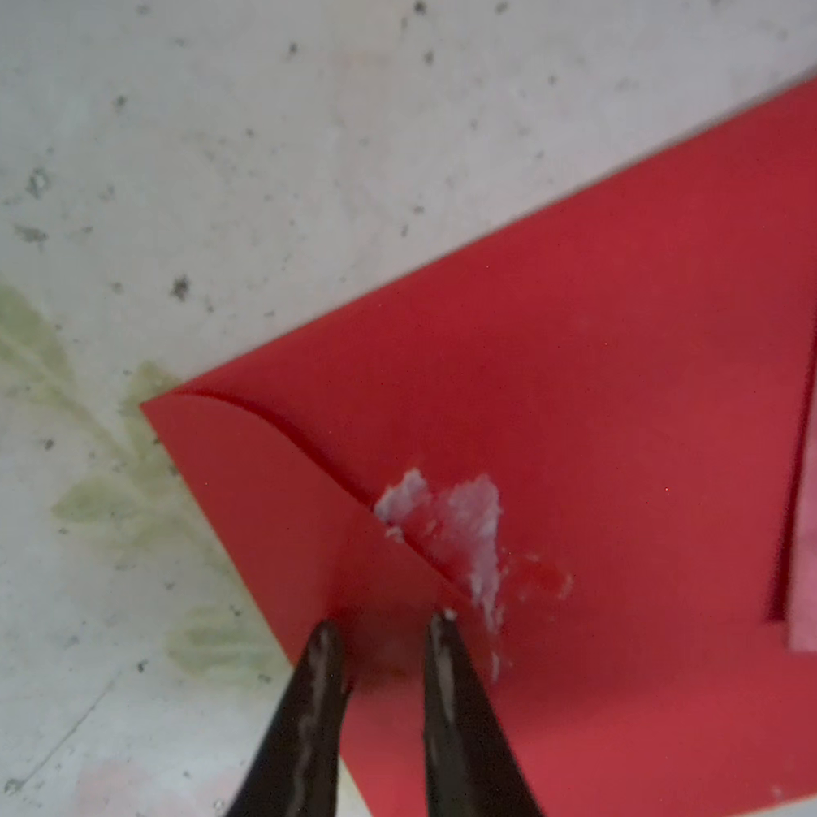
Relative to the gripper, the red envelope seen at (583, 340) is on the right.
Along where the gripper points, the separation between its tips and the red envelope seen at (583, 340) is 0.6 cm.
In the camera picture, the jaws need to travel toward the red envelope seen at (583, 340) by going up.
